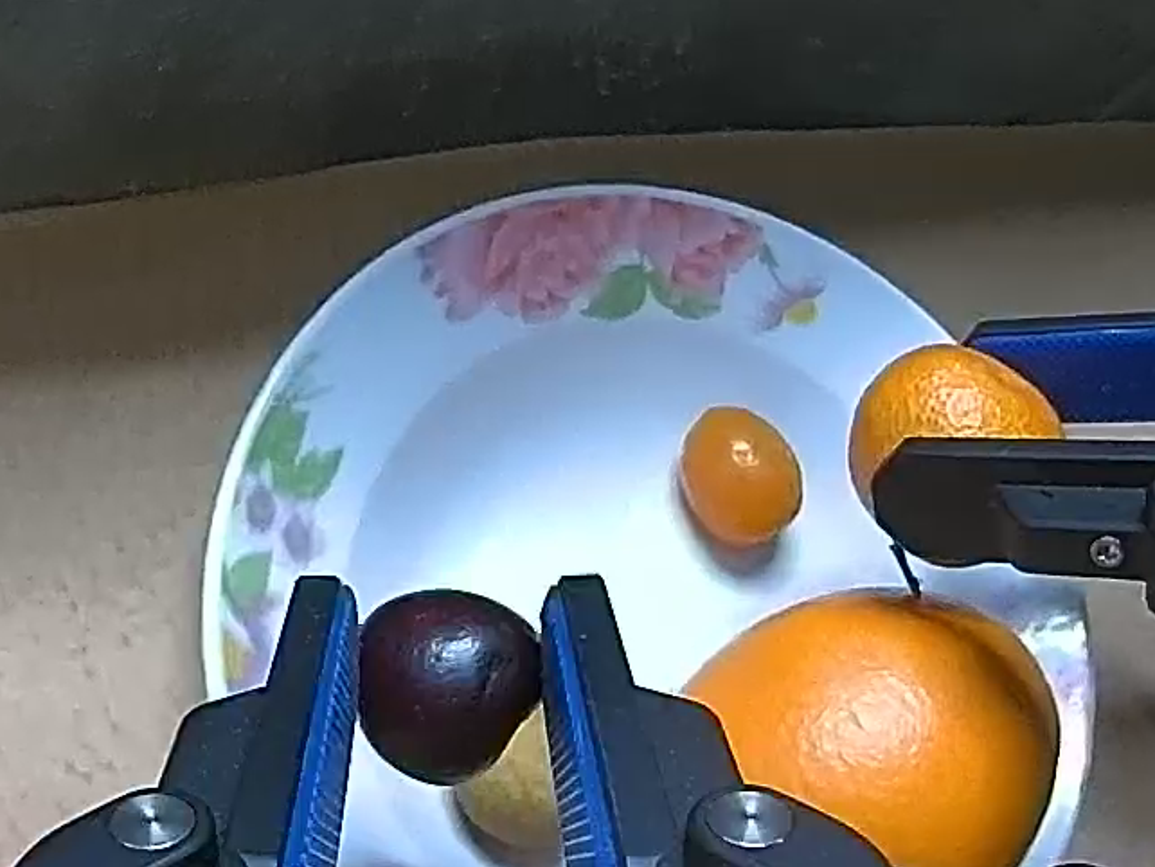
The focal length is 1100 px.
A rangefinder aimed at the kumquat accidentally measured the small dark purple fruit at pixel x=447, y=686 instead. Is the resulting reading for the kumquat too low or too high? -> Too low.
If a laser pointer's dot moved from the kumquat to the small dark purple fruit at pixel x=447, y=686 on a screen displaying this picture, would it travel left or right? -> Left.
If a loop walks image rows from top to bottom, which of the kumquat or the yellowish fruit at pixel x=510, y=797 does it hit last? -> The yellowish fruit.
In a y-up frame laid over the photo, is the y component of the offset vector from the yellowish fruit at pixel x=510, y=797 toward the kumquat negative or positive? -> Positive.
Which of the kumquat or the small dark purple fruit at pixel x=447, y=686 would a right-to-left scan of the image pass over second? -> The small dark purple fruit.
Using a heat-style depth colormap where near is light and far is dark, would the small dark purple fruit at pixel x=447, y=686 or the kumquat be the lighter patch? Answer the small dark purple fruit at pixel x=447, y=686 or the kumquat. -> The small dark purple fruit.
